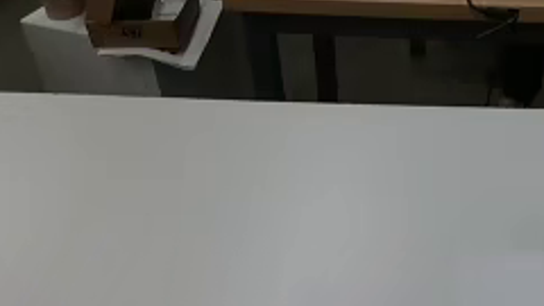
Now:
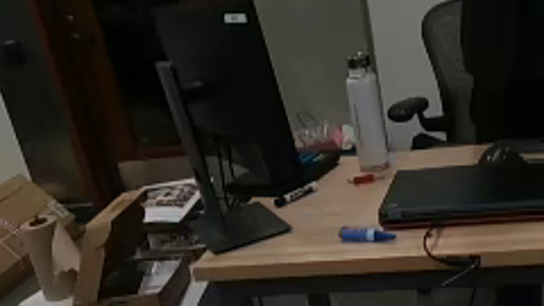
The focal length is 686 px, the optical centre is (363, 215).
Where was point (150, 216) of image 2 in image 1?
out of view
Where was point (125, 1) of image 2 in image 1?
out of view
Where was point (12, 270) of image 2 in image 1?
out of view
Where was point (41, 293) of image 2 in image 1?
[44, 10]
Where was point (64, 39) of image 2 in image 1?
out of view
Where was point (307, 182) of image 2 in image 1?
out of view
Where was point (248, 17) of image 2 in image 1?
out of view
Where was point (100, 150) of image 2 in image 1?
out of view
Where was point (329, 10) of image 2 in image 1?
out of view
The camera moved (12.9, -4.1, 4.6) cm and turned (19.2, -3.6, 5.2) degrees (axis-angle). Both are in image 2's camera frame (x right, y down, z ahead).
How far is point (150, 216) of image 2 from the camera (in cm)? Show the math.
Match in image 1: out of view, so can't triangulate
Depth by eye ≈ 179.8 cm
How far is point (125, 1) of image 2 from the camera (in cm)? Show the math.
Match in image 1: out of view, so can't triangulate
Depth by eye ≈ 351.6 cm
